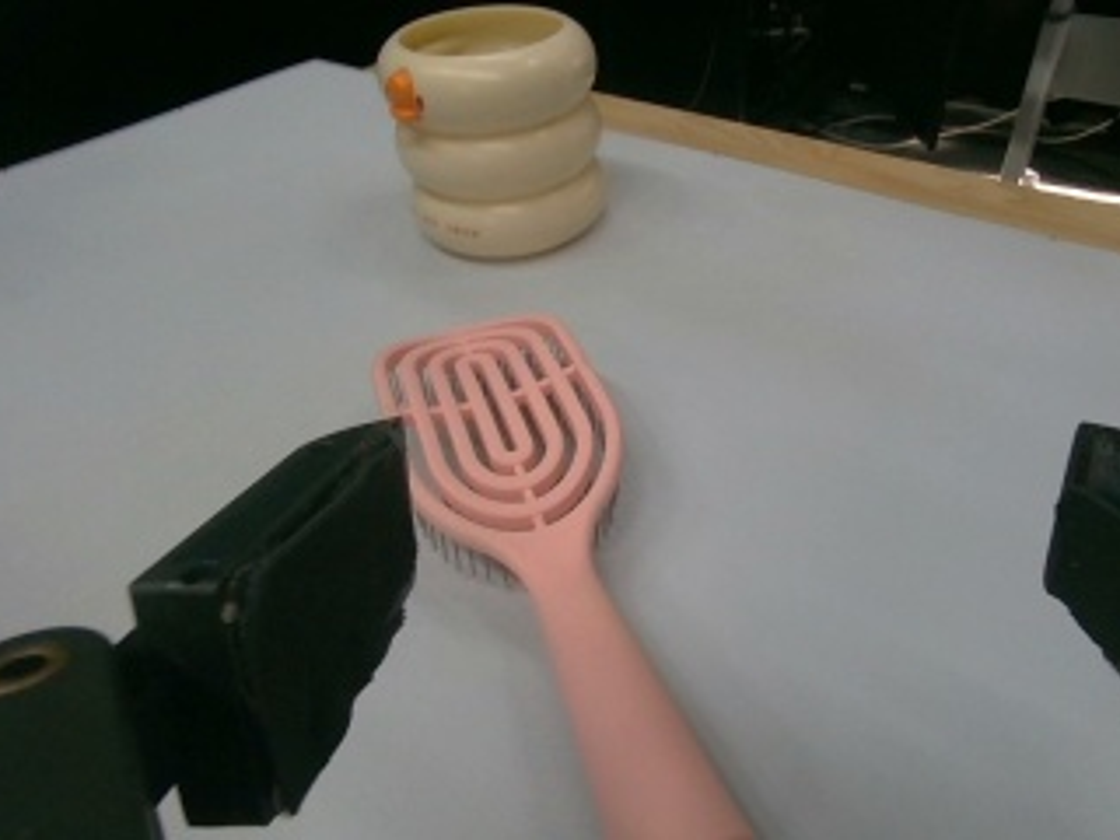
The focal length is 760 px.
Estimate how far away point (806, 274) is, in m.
0.37
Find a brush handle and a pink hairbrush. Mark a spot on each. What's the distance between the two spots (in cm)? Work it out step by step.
Brush handle: at (663, 796), depth ≈ 16.6 cm
Pink hairbrush: at (491, 390), depth ≈ 26.4 cm
Difference in the image plane ≈ 10.9 cm
Depth difference = 26.4 - 16.6 = 9.8 cm
Straight-line distance = sqrt(difference in the image plane^2 + depth difference^2) = sqrt(10.9^2 + 9.8^2) = 14.7 cm
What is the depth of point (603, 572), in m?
0.24
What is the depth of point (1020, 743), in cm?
19.8
